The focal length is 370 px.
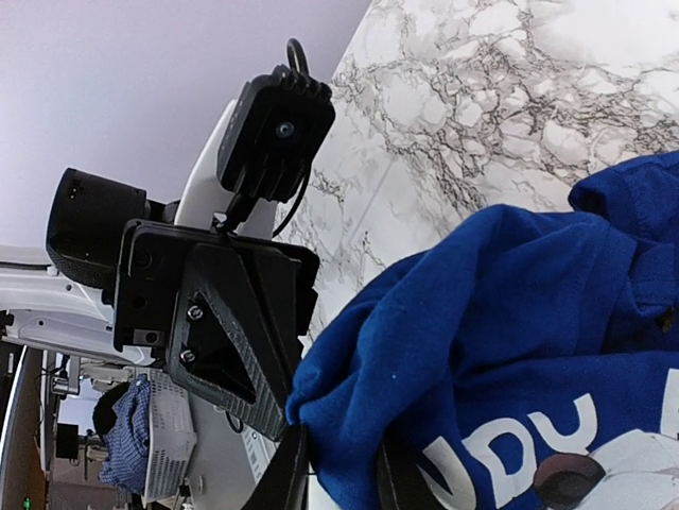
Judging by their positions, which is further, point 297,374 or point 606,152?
point 606,152

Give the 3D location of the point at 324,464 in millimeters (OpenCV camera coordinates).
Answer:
(-2, 54, 82)

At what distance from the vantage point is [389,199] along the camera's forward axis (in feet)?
1.081

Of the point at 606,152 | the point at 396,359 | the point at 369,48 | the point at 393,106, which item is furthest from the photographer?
the point at 369,48

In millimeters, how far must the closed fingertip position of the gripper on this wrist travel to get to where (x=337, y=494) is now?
17

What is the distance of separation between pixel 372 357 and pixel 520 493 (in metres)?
0.067

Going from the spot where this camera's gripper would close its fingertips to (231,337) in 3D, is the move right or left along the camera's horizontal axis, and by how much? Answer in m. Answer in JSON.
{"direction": "left", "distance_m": 0.036}

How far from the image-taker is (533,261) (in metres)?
0.120

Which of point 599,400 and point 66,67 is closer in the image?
point 599,400

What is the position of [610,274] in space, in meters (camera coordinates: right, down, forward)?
(0.116, 0.009, 0.120)

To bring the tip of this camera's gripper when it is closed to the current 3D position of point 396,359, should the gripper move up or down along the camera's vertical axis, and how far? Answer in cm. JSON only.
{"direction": "up", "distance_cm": 2.5}

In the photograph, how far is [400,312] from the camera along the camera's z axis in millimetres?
93

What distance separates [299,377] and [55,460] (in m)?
3.800

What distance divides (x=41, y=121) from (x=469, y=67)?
0.592 m

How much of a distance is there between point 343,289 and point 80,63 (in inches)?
19.84

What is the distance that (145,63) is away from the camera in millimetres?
451

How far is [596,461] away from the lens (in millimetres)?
82

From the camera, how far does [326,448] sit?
83 mm

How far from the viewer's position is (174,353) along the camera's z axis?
0.492 feet

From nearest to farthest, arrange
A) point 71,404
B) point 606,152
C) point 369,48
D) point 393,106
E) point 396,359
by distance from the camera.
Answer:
point 396,359, point 606,152, point 393,106, point 369,48, point 71,404

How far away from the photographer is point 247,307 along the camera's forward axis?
0.421 feet

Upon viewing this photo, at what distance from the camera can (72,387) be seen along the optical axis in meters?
0.738

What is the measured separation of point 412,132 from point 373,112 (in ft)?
0.262

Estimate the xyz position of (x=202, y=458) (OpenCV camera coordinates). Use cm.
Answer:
(-26.1, 41.7, 63.2)

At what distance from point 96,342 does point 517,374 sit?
43.7 centimetres

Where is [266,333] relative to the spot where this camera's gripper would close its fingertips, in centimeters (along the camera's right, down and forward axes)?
(-2.3, -2.4, 2.9)

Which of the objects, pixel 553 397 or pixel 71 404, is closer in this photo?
pixel 553 397
